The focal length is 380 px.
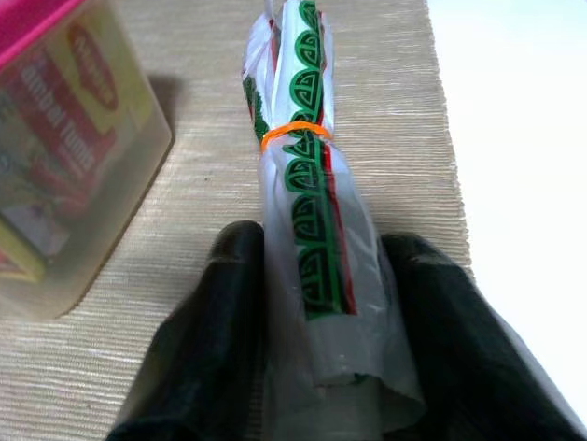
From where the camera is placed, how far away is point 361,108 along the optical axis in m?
0.14

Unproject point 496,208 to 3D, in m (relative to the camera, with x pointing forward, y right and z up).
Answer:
(0.112, 0.061, 0.003)

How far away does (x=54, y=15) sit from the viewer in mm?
92

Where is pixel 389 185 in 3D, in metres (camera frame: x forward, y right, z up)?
(0.116, 0.030, 0.011)

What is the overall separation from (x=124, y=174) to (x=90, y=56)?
0.04 meters

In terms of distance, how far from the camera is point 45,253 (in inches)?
4.01

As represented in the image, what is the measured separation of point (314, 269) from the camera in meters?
0.07

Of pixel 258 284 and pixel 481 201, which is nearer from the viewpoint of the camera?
pixel 258 284

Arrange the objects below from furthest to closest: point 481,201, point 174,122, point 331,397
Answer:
point 174,122
point 481,201
point 331,397

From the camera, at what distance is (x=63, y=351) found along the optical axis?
0.317ft

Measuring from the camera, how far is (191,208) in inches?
4.71

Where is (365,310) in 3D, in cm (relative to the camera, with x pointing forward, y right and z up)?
(7.0, 1.3, -1.7)

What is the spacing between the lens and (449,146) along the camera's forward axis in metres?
0.13

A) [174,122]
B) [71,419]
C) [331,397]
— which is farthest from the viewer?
[174,122]

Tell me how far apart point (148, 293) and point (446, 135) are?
0.354ft

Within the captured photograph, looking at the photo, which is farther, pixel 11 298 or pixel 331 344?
pixel 11 298

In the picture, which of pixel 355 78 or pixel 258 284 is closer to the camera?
pixel 258 284

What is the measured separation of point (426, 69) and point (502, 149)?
49 mm

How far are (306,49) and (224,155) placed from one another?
0.05m

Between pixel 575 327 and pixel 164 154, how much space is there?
13.4cm

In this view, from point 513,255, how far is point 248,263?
0.07m

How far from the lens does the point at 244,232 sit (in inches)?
3.61

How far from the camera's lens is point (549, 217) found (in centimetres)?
11.1
